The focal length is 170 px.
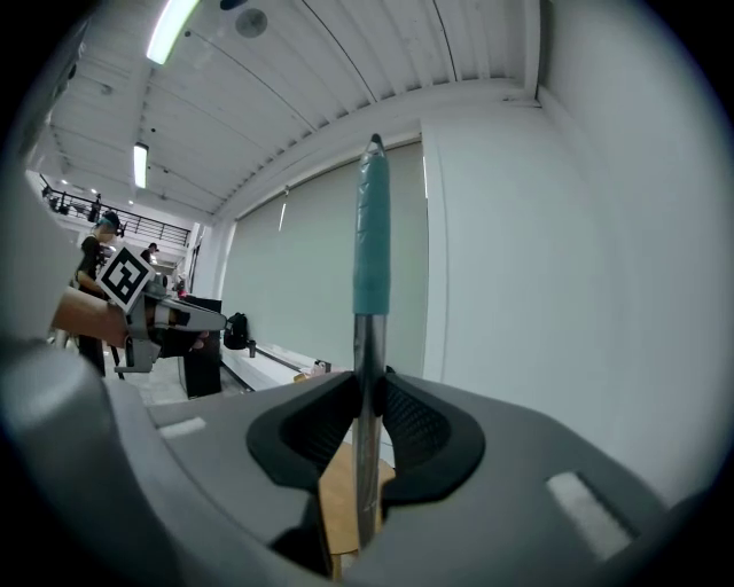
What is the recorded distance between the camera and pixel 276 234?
74.31 inches

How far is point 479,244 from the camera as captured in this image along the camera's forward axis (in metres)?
0.757

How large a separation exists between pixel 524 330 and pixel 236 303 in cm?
316.1

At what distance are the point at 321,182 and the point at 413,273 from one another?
141.0 cm

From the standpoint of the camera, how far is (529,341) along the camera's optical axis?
1.960 ft

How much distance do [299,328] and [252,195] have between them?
216.1 cm

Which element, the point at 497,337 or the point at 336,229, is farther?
the point at 336,229

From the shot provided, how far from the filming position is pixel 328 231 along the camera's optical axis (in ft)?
4.871

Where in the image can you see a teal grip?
(371,231)

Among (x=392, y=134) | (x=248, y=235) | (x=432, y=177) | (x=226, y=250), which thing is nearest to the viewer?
(x=432, y=177)

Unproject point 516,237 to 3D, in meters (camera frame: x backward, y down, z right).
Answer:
(-0.673, -0.253, 0.704)

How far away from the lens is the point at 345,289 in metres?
1.327

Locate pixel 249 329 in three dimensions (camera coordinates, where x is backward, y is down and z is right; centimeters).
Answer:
(-199.6, 52.4, -160.9)

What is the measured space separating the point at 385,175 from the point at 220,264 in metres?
3.718

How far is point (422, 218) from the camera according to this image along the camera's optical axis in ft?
3.712

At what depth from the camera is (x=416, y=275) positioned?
111.0cm

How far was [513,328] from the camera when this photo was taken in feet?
2.106
